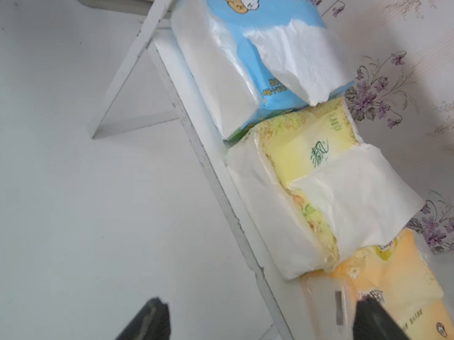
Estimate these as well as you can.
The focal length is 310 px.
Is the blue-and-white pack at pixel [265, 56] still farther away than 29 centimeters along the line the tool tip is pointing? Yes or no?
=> no
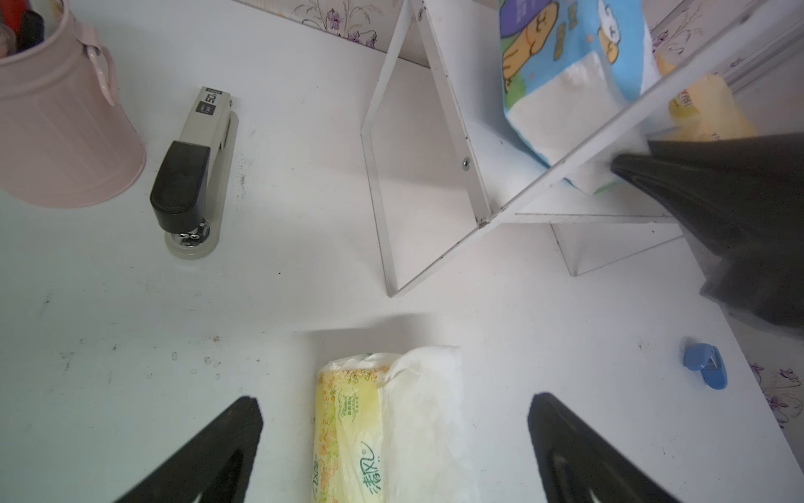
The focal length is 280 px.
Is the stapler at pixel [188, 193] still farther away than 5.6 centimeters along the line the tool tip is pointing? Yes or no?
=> yes
